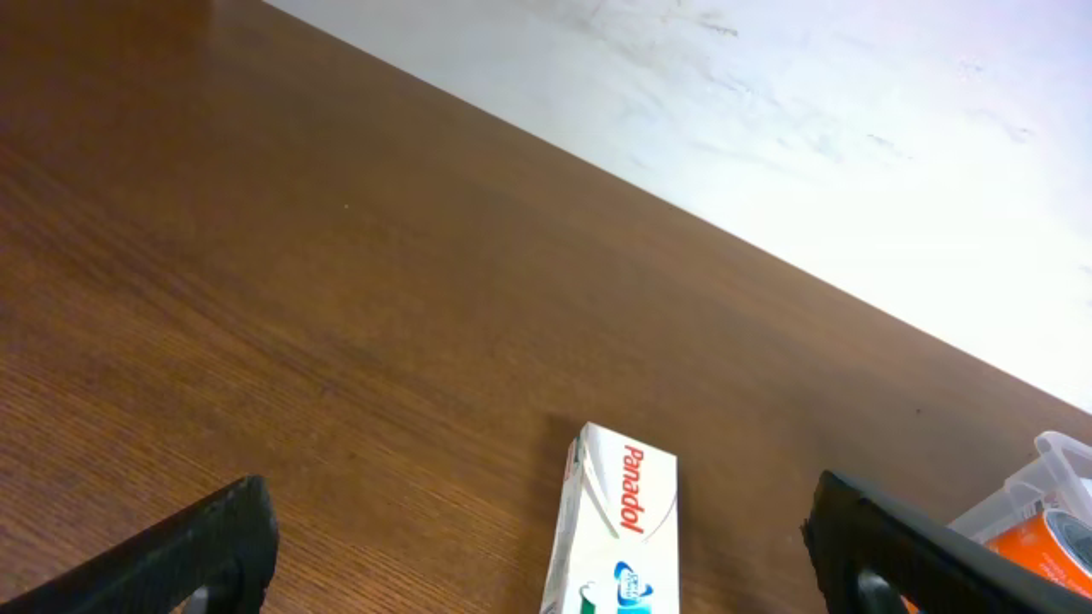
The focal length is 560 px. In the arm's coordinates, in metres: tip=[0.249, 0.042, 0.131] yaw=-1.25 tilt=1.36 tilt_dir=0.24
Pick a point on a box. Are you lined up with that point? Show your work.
Box: at (611, 577)
Going straight down, the gripper lands: below the image
Offset right in the image: about 0.073 m
Offset up in the image: about 0.052 m
Image right, in the arm's axes = (cos(yaw), sin(yaw)) = (cos(-1.25), sin(-1.25)) = (0.315, -0.949)
Image up, in the arm's axes = (-sin(yaw), cos(yaw)) = (0.949, 0.315)
Move = offset right * image right + offset up * image up = 0.073 * (0.315, -0.949) + 0.052 * (0.949, 0.315) = (0.072, -0.053) m
Goal = tip + move = (0.249, 0.042) + (0.072, -0.053) = (0.321, -0.011) m
Distance to move = sqrt(0.072^2 + (-0.053)^2) = 0.089 m
Lined up (within 0.02 m)? 0.089 >= 0.02, so no
